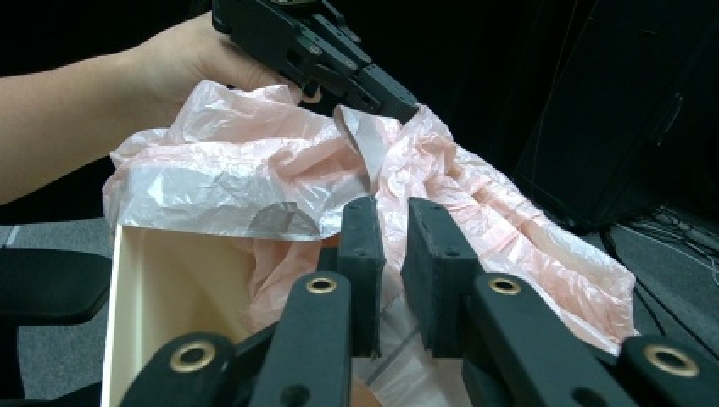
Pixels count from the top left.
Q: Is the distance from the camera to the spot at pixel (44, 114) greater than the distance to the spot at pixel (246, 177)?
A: yes
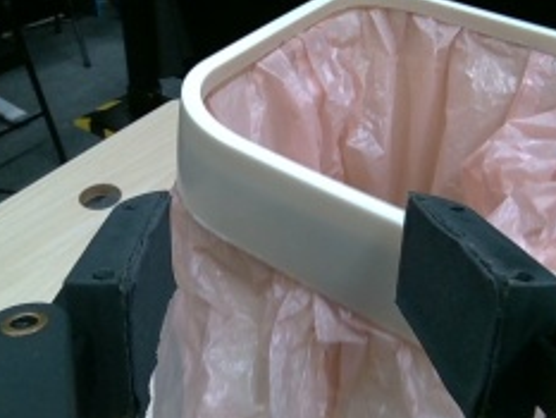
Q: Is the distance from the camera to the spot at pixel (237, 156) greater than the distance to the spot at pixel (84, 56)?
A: no
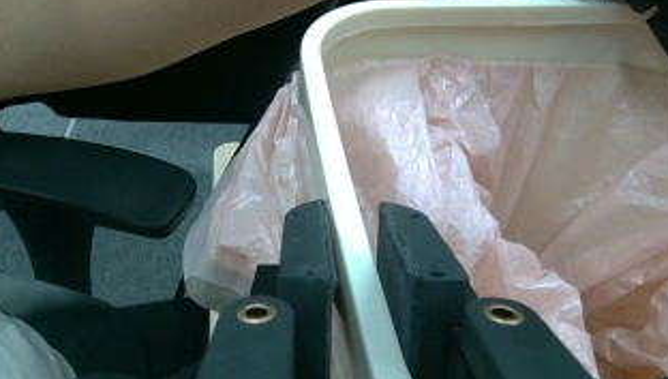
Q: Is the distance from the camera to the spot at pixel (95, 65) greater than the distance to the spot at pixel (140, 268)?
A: no
